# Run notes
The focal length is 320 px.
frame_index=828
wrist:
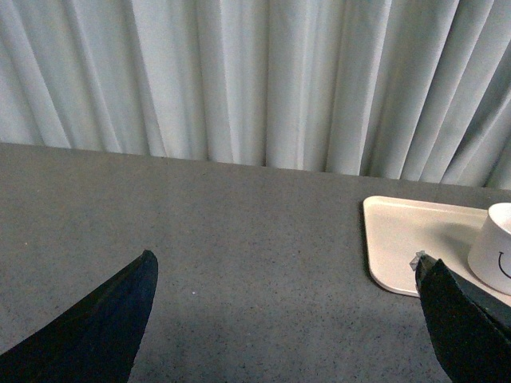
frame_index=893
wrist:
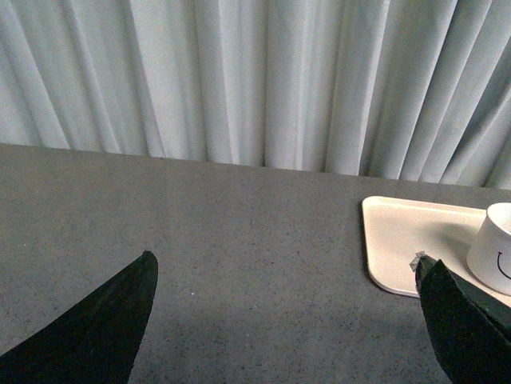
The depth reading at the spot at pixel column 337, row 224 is 21 inches.
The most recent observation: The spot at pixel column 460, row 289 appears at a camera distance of 3 inches.
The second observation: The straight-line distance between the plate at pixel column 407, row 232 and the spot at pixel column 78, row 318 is 21 inches.
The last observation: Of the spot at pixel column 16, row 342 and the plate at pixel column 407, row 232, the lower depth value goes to the spot at pixel column 16, row 342.
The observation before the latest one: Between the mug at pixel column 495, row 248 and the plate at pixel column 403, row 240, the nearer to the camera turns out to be the mug.
